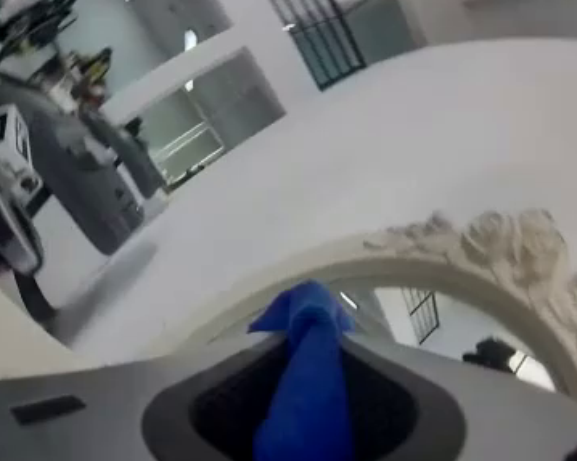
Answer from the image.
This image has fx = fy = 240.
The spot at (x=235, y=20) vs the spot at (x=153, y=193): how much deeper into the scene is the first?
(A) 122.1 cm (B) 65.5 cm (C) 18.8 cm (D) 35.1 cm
D
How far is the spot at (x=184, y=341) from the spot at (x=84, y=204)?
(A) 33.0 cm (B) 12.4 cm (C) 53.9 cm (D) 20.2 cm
C
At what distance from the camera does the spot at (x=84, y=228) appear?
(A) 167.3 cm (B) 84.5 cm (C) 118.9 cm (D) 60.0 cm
D
